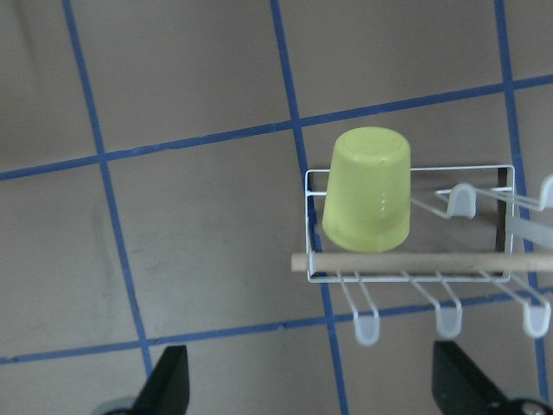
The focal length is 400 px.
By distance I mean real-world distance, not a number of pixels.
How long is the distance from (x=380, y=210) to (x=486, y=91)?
240 mm

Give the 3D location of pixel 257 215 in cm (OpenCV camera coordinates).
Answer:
(-2.4, 1.0, 48.0)

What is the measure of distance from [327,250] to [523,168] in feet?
0.779

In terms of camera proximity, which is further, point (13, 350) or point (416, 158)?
point (13, 350)

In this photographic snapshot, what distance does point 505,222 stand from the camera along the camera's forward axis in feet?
1.507

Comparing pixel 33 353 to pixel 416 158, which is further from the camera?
pixel 33 353

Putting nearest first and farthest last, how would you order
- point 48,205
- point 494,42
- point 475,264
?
point 475,264 < point 494,42 < point 48,205

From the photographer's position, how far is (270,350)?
50.0 cm

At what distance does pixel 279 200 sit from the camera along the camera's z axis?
0.475 m

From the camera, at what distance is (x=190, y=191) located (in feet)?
1.581

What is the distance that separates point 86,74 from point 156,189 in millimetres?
157

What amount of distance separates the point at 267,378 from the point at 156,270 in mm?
194

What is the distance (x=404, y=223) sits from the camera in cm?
32.3

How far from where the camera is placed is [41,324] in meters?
0.519

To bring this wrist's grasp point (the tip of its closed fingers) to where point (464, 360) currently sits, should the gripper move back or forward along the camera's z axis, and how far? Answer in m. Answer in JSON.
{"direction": "back", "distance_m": 0.033}

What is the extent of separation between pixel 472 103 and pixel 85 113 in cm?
44.6

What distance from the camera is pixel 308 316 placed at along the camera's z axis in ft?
1.612

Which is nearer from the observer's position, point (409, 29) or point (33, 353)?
point (409, 29)

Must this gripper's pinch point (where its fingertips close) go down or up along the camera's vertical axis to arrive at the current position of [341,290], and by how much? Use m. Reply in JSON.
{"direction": "down", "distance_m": 0.043}

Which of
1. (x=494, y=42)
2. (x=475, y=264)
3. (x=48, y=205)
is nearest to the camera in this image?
(x=475, y=264)

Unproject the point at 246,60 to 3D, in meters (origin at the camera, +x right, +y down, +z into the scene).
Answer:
(-0.036, -0.167, 0.458)

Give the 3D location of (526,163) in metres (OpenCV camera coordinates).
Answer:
(0.278, -0.049, 0.449)

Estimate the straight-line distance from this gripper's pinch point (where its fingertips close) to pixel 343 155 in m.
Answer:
0.173

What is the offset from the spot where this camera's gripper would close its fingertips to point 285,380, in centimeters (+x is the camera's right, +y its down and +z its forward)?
(-0.3, 16.0, 34.4)

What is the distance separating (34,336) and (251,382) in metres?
0.289

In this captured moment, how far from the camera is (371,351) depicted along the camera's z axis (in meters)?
0.491

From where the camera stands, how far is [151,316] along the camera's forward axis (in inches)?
19.91
